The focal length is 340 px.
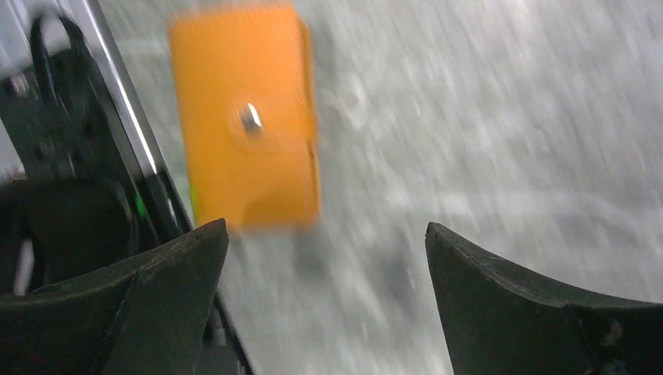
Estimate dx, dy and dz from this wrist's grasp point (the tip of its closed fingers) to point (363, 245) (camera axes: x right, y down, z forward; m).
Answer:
(0.020, 0.015, 0.045)

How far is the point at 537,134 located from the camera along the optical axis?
16.7cm

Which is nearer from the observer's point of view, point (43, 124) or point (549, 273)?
point (549, 273)

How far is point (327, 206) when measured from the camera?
19.2 centimetres

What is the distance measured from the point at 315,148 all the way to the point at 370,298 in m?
0.094

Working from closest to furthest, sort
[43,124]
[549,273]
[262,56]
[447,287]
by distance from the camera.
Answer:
[447,287] < [262,56] < [549,273] < [43,124]

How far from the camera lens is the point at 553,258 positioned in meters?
0.178

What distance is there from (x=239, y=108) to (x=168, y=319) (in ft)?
0.326

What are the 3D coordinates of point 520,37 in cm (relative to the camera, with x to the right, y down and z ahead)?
(8.7, -7.1, 16.0)

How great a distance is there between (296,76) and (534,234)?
14.6 centimetres

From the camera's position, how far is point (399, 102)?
175 mm

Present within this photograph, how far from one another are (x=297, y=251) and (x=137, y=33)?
15.5cm

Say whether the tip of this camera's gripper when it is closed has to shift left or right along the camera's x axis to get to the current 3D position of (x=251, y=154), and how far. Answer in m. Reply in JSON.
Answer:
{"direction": "left", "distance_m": 0.036}

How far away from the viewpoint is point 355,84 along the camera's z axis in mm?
177

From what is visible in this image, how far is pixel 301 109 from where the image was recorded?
6.33 inches

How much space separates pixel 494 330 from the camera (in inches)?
3.29

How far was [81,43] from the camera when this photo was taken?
190 millimetres

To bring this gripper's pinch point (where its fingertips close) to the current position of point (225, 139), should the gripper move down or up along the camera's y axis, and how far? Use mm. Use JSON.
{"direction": "up", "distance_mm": 42}

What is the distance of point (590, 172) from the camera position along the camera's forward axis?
0.167 metres

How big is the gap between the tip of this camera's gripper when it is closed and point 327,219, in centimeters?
4.5

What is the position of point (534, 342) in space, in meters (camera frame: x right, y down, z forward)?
(0.039, 0.031, 0.066)

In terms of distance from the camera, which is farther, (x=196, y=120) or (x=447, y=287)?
(x=196, y=120)

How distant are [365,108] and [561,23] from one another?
0.099m

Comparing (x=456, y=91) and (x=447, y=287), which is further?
(x=456, y=91)

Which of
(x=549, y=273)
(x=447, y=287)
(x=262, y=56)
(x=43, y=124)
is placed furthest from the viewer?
(x=43, y=124)

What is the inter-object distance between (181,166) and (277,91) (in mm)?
86

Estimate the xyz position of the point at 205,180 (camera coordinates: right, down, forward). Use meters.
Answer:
(-0.068, -0.003, 0.174)
